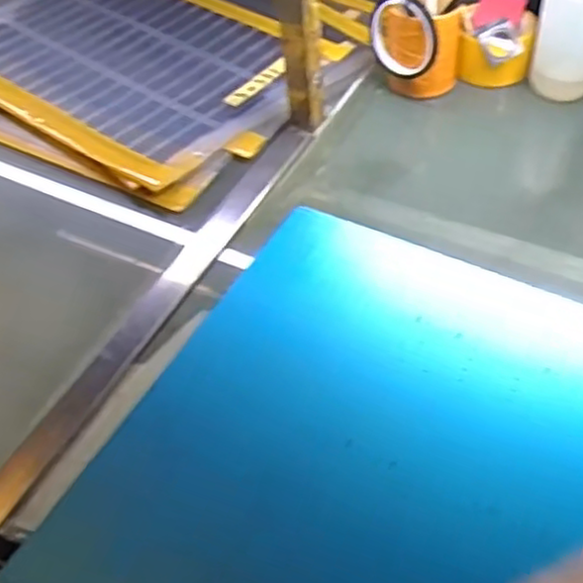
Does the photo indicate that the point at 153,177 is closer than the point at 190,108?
Yes

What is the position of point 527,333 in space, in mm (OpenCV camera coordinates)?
(195, 34, 573)

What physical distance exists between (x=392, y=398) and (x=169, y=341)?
193 mm

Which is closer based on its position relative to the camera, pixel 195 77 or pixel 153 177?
pixel 153 177

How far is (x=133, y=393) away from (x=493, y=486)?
290 mm

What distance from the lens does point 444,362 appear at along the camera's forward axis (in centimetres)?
57.1

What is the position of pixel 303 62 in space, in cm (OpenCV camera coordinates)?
(1.3, -22.8, 69.9)

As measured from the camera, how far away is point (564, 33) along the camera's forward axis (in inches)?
28.24

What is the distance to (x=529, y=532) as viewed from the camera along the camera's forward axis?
520mm

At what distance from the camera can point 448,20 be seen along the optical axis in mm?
750

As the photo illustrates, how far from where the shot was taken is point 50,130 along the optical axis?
78.4 cm

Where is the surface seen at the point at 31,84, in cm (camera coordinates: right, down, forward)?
(-29.0, -23.4, 82.4)

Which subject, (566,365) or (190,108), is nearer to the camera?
(566,365)

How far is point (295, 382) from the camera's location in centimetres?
56.6

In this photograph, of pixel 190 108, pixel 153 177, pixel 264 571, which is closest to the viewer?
pixel 264 571

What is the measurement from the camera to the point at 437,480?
53.9 centimetres

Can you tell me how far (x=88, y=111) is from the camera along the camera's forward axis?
787 millimetres

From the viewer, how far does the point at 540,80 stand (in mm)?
766

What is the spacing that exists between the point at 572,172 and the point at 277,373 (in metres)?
0.46

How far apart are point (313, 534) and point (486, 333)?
20.8 centimetres

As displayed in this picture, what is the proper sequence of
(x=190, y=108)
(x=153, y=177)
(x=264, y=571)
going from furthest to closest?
1. (x=190, y=108)
2. (x=153, y=177)
3. (x=264, y=571)

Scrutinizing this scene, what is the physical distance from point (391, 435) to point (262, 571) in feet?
0.43

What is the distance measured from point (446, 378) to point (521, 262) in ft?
0.42
